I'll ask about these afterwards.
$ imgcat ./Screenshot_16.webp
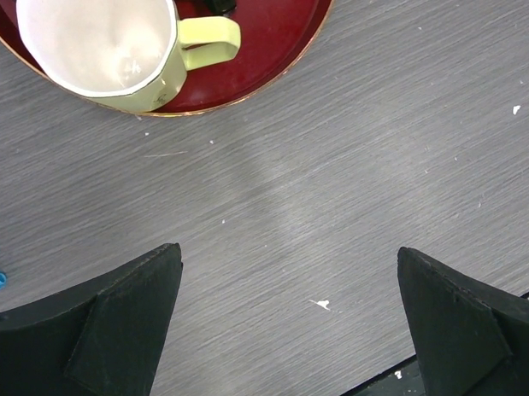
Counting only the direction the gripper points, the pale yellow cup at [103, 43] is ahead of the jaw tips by 151 mm.
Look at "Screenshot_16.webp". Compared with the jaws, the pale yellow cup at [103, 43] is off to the left.
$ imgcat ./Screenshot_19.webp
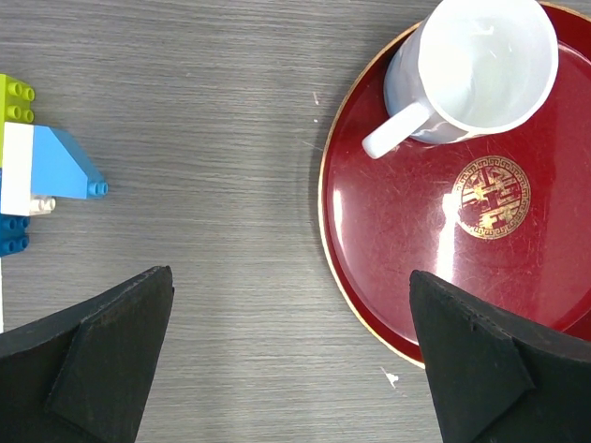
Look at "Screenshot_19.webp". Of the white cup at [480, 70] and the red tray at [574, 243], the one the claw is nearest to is the white cup.
